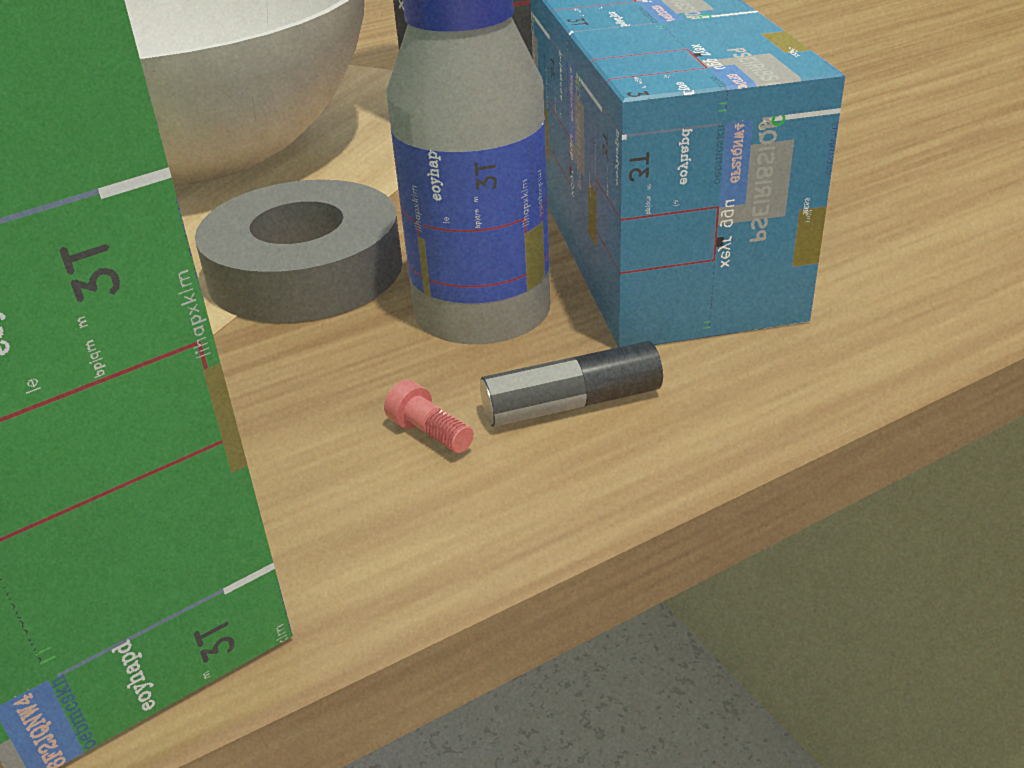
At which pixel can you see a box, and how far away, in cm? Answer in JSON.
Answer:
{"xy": [686, 161], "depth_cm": 27.8}

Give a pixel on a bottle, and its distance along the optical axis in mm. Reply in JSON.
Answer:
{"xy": [471, 171], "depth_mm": 283}

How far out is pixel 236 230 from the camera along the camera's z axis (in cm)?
34.6

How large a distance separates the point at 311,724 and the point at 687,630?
119.4 cm

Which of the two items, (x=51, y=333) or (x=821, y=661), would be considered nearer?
(x=51, y=333)

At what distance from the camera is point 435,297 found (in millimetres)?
312

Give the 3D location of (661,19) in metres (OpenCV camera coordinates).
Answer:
(0.047, -0.114, 0.318)

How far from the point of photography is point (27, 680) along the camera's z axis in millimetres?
186

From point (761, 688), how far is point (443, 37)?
111.9 centimetres

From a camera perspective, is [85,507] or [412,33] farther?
[412,33]

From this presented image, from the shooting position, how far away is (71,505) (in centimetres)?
17.6

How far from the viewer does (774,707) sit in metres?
1.226

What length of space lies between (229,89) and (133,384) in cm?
22.6

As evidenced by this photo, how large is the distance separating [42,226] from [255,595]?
0.092 meters

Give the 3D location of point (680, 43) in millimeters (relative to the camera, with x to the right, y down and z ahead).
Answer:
(49, -100, 298)

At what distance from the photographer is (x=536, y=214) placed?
0.303 meters

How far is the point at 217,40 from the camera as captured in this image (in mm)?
493

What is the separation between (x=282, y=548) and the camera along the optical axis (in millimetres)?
249

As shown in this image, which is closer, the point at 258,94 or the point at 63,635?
the point at 63,635
